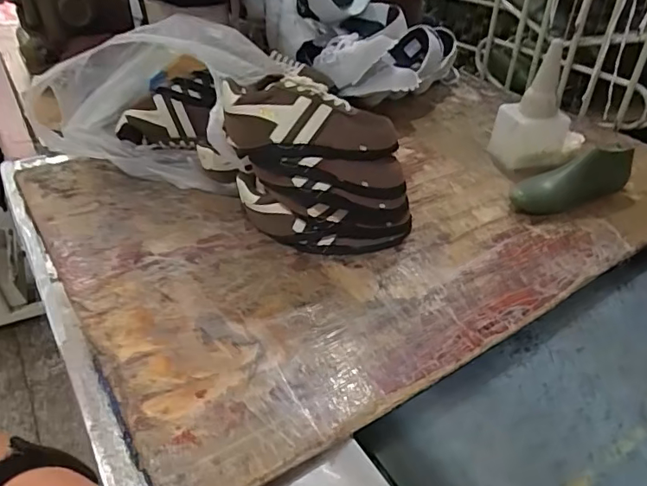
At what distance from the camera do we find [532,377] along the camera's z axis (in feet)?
2.072

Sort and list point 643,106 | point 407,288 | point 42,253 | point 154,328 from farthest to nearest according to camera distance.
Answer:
point 643,106 > point 42,253 > point 407,288 > point 154,328

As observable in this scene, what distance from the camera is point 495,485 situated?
0.512 metres

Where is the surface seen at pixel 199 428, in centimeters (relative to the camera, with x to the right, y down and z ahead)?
(-13.2, 19.8, 52.0)

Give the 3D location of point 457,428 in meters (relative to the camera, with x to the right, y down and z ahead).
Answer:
(0.158, 0.219, 0.567)

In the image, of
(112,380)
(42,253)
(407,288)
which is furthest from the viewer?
(42,253)

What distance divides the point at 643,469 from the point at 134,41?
1.009 meters

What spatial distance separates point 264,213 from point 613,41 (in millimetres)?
1023

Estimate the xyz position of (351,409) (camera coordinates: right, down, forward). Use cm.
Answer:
(3.2, 18.7, 54.5)

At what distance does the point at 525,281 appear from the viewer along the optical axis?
0.729m

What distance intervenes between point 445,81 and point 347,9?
1.040 feet

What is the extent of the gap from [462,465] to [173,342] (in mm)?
375

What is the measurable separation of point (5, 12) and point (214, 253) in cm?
161.9

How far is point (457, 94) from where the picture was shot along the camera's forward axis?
131.1 centimetres

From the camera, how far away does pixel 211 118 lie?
782 mm

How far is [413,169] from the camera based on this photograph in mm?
1005

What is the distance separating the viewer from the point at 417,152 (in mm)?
1068

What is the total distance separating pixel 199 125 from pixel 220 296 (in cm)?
42.8

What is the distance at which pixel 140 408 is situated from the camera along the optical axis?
1.754ft

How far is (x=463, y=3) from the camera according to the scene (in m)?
2.335

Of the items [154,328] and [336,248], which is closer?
[154,328]

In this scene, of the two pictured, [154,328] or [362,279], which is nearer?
[154,328]

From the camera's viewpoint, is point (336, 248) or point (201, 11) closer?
point (336, 248)
